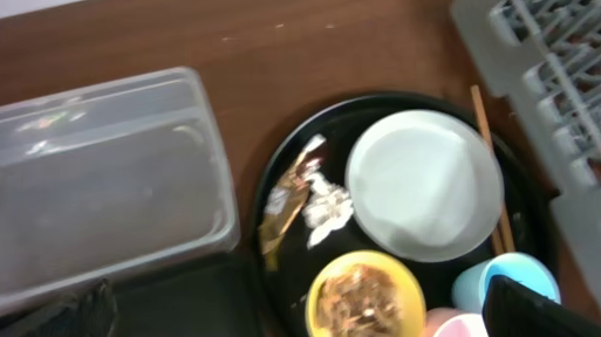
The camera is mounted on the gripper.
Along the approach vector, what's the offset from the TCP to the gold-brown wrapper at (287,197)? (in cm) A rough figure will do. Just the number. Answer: 31
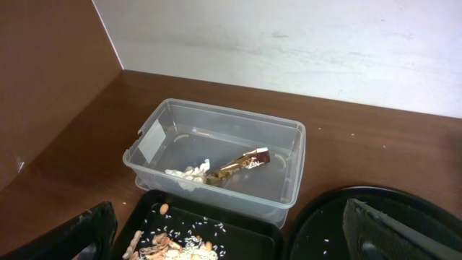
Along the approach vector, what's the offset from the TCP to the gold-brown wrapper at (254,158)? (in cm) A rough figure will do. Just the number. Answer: 35
